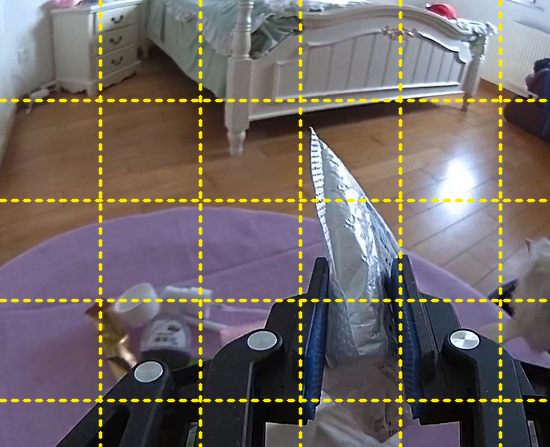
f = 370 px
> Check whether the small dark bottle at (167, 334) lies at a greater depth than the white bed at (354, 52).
no
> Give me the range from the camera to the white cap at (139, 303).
27 cm
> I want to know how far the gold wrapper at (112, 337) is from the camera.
25 cm
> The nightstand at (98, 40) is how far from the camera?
204 cm
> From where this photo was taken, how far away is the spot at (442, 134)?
197 cm
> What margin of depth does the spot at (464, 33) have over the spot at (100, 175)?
45 cm
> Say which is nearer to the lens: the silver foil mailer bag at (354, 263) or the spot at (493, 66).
the silver foil mailer bag at (354, 263)
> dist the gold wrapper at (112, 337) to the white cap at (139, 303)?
4 cm
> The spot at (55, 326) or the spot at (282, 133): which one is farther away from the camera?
the spot at (282, 133)
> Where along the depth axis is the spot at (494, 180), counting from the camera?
157 cm
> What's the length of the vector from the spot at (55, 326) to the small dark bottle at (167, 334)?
10 cm
